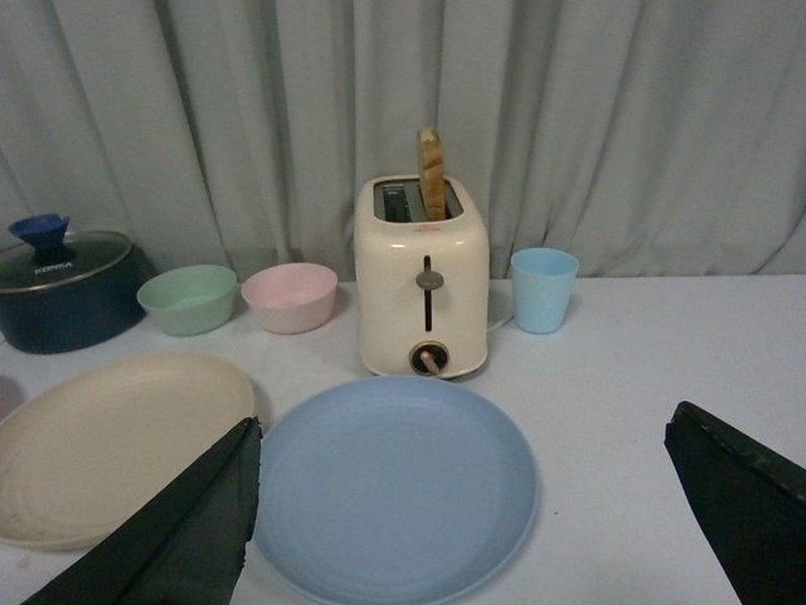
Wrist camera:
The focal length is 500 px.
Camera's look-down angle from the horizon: 29°
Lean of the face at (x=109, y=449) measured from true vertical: 90°
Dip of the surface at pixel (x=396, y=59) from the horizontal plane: 87°
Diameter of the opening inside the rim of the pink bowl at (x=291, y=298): 10.7 centimetres
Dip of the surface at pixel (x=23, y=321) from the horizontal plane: 85°
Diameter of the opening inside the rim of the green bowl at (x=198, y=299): 11.0 centimetres
